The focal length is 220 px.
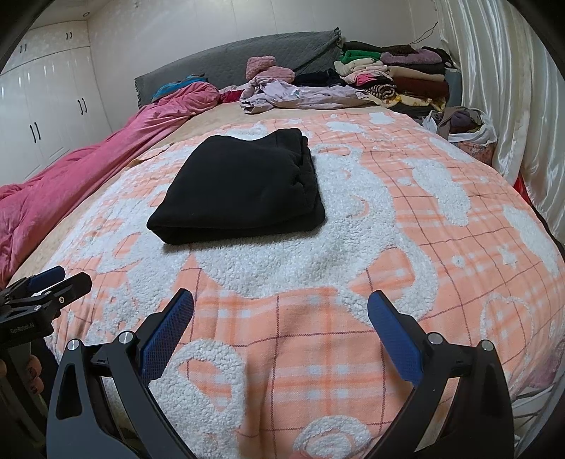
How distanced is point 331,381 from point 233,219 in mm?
170

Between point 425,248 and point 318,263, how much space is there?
11.2cm

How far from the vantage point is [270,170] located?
0.235m

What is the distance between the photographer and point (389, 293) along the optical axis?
0.519ft

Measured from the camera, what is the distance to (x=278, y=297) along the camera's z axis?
0.176 meters

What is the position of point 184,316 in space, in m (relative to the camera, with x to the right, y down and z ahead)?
(-0.049, 0.043, 0.097)

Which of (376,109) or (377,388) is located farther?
(376,109)

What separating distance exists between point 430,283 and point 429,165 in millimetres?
252

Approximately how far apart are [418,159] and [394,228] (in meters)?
0.223

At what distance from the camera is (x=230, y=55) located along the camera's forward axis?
1.530 m

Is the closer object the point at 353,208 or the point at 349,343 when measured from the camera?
the point at 349,343

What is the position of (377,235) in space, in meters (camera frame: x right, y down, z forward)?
(0.098, 0.004, 0.204)

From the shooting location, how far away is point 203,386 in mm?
129

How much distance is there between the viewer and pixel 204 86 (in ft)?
4.586

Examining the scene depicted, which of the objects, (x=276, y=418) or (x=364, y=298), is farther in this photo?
(x=364, y=298)

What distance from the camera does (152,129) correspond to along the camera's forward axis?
2.806 feet

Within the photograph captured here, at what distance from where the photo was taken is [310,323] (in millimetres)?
156
